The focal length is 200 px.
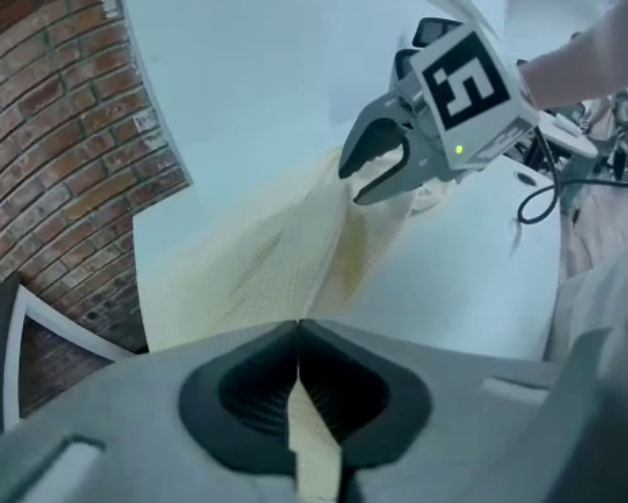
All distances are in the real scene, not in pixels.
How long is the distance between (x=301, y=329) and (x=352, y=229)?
0.19 meters

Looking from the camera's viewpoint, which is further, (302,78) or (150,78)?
(302,78)

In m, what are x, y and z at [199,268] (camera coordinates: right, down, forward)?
(-0.151, 0.026, 0.249)

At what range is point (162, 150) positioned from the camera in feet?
1.41

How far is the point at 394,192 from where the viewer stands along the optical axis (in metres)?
0.20

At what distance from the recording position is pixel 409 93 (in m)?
0.13

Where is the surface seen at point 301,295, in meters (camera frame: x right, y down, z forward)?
(-0.013, 0.047, 0.218)

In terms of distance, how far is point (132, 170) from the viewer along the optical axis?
40.3cm

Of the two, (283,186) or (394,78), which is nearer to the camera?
(283,186)

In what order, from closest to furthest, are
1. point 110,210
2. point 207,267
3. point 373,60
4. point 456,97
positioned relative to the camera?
point 456,97
point 207,267
point 110,210
point 373,60

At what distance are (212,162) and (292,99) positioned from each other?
0.25 metres

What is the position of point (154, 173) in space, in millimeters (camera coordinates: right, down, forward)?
(-451, -210, 451)

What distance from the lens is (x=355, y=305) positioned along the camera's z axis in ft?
0.69

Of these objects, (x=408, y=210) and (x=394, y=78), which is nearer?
(x=408, y=210)

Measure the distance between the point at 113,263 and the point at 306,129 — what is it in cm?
73.8

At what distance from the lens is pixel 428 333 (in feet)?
0.61

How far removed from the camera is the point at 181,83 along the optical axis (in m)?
0.25

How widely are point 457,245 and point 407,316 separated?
126 mm

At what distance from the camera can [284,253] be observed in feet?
0.83

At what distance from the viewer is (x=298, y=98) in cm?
41.5

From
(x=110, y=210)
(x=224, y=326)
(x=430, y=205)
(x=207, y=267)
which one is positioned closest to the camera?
(x=224, y=326)

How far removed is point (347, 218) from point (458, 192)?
8.11 inches

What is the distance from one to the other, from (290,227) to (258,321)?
0.13 meters
